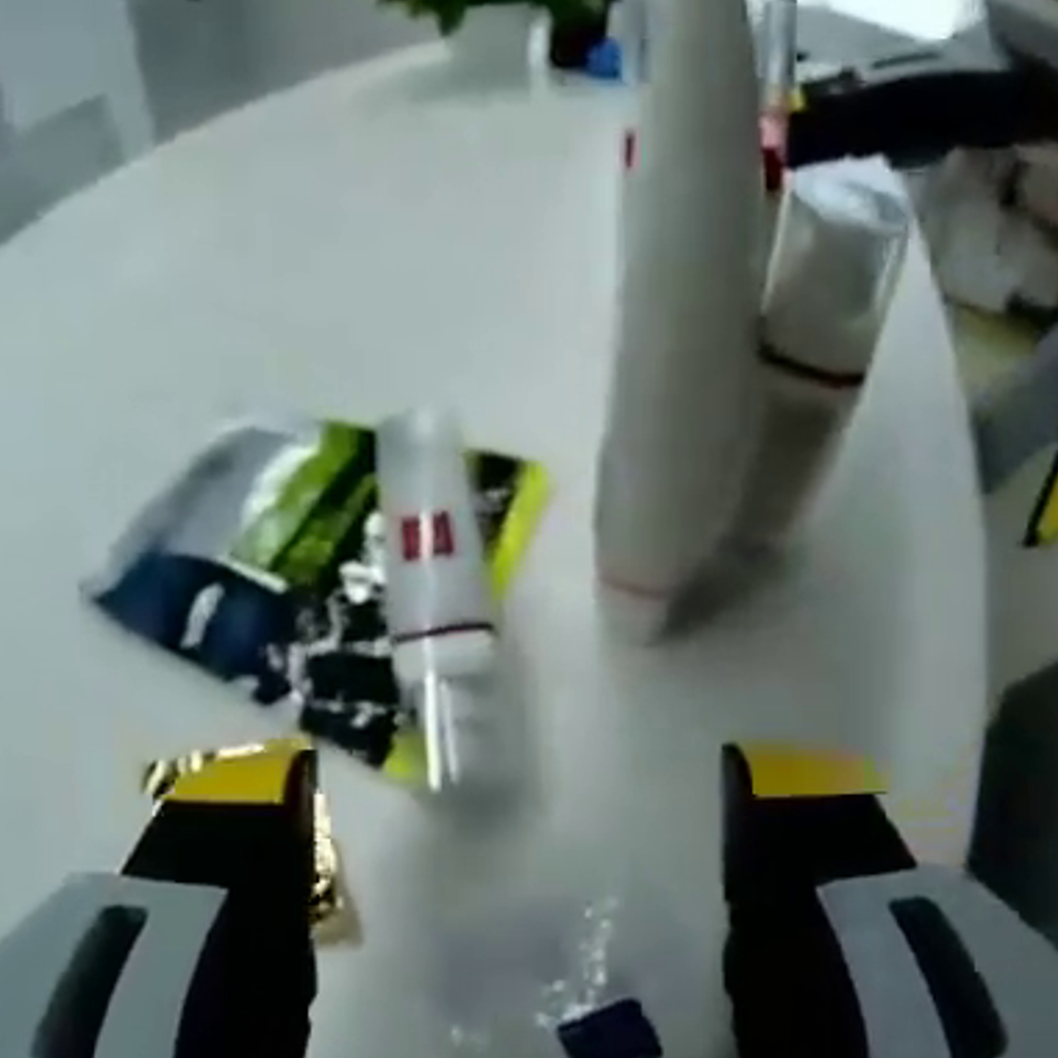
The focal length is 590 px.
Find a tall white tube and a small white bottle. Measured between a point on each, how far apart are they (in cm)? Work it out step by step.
Tall white tube: pixel (698, 217), depth ~ 6.7 cm
Small white bottle: pixel (437, 578), depth ~ 15.5 cm
Offset across the image ~ 7.1 cm
Depth offset = 15.5 - 6.7 = 8.8 cm
Total distance = sqrt(offset across the image**2 + depth offset**2) = sqrt(7.1**2 + 8.8**2) = 11.3 cm
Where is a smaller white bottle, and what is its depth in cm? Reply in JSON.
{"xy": [845, 226], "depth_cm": 9.9}
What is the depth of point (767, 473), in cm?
14.7
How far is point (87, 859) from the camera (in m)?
0.13
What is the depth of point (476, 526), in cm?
17.3
